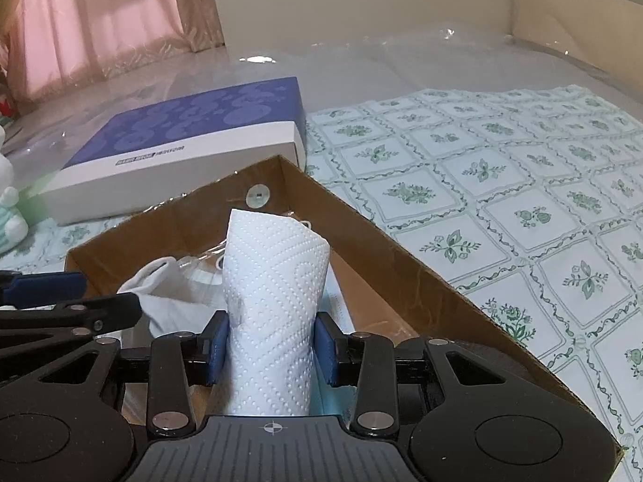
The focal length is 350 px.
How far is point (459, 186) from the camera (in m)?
0.324
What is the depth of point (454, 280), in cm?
24.0
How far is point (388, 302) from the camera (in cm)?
23.6
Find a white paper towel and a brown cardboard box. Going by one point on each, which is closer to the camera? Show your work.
White paper towel: at (274, 259), depth ≈ 14.2 cm
Brown cardboard box: at (394, 297), depth ≈ 22.6 cm
Comparison: 14.2 < 22.6
Closer: white paper towel
